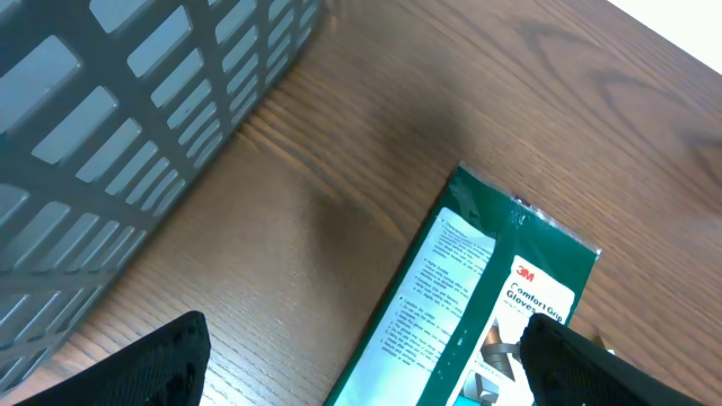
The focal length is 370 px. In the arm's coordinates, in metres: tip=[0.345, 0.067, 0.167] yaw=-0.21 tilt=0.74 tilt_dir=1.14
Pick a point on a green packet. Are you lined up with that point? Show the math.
Green packet: at (498, 265)
Where the gripper would land, going straight down: (312, 313)
Offset right in the image ≈ 0.141 m
Offset up in the image ≈ 0.036 m
Image right, in the arm's axes = (cos(yaw), sin(yaw)) = (cos(-0.21), sin(-0.21)) = (0.978, -0.208)
Image up, in the arm's axes = (-sin(yaw), cos(yaw)) = (0.208, 0.978)
Move = offset right * image right + offset up * image up = 0.141 * (0.978, -0.208) + 0.036 * (0.208, 0.978) = (0.145, 0.006) m
Target = tip + move = (0.345, 0.067) + (0.145, 0.006) = (0.490, 0.073) m
Distance to move = sqrt(0.145^2 + 0.006^2) = 0.145 m
Lined up (within 0.02 m)? 0.145 >= 0.02, so no
